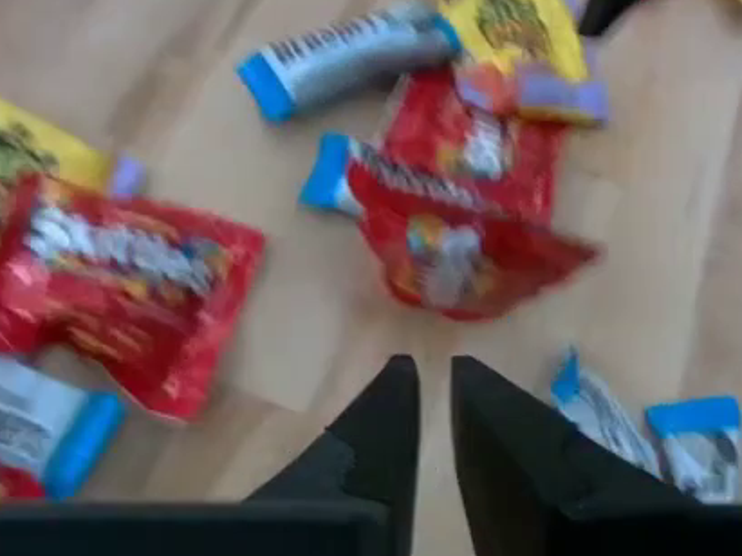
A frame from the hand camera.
- Splitting the image down the middle and listing items per half, on which half's list, left or right, does the yellow packet @ (508, 2) not appear?
- left
- Measuring distance in pixels from the image's bottom edge, which of the yellow packet @ (508, 2) or the red packet @ (491, 152) is farther?
- the yellow packet
